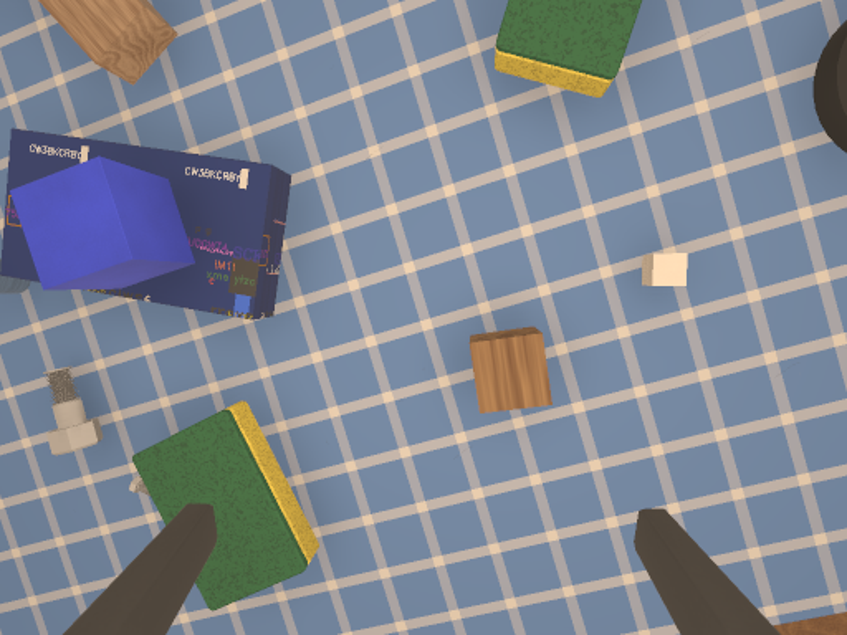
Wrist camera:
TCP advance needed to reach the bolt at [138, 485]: 0.182 m.
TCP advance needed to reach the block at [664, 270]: 0.168 m.
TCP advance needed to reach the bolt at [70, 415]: 0.186 m.
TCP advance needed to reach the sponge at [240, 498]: 0.155 m.
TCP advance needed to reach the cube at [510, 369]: 0.146 m.
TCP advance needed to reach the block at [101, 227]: 0.140 m.
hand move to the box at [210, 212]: 0.123 m to the left, 0.053 m up, 0.189 m forward.
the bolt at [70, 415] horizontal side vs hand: Left.
